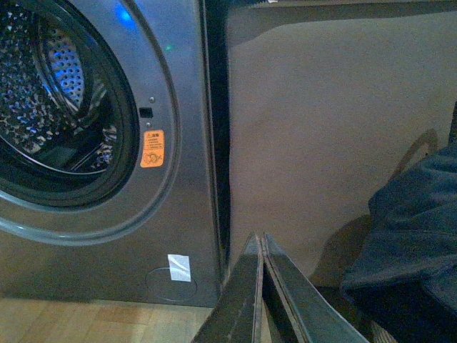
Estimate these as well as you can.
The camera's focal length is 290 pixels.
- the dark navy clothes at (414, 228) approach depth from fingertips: 4.9 inches
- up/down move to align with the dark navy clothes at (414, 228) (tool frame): down 4.0 inches
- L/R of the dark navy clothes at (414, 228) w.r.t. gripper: right
